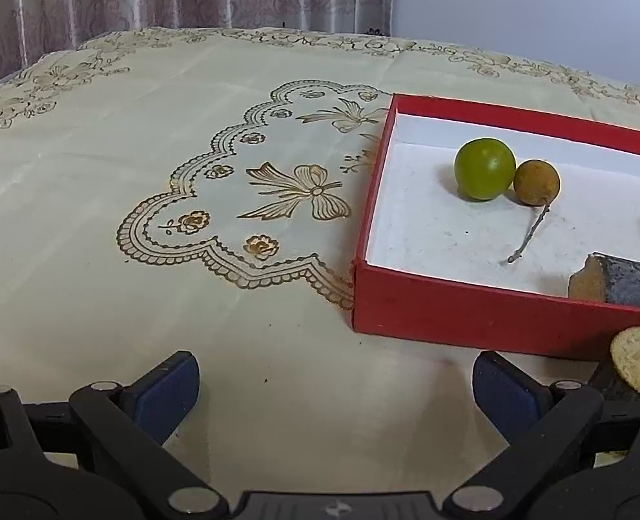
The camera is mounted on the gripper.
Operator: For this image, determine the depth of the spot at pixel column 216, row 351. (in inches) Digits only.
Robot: 7.0
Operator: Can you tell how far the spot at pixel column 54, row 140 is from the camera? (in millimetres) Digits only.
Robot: 333
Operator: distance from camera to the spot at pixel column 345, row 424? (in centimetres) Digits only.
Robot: 15.4
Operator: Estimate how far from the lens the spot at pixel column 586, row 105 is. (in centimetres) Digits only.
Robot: 41.9
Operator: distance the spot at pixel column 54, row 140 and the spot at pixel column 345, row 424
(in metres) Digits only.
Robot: 0.319
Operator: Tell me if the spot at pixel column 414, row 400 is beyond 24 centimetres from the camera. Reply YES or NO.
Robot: NO
